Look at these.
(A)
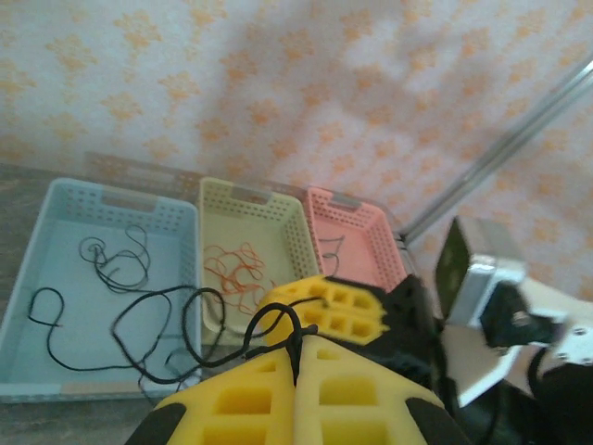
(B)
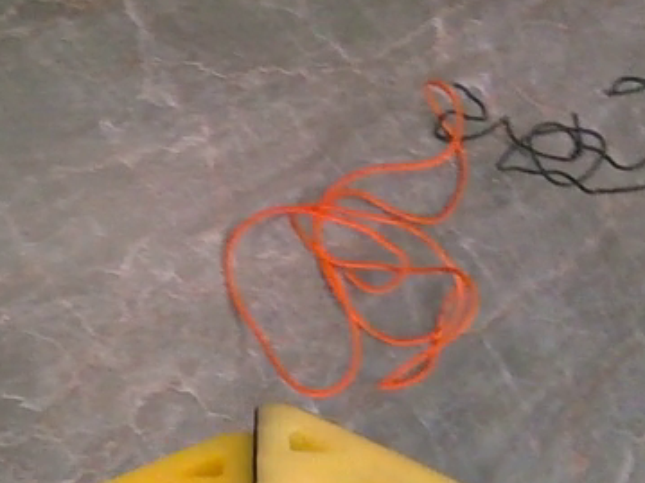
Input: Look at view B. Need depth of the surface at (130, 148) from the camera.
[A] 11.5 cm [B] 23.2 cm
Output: B
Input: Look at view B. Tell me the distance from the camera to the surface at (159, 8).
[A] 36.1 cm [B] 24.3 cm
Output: B
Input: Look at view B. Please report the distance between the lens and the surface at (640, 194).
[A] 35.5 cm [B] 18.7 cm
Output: A
